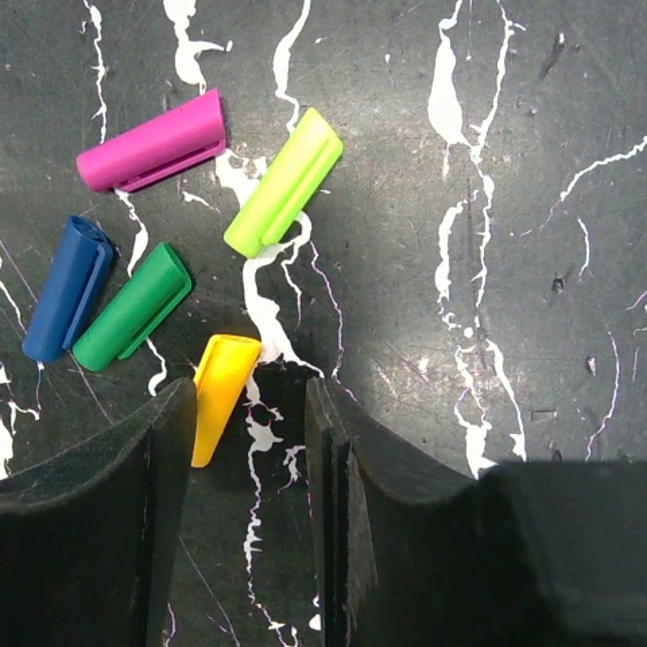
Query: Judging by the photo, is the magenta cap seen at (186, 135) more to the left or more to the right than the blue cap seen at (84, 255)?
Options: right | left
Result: right
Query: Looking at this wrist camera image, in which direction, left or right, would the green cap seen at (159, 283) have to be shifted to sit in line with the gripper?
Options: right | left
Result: right
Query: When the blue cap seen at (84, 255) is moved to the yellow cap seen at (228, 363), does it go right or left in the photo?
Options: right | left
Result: right
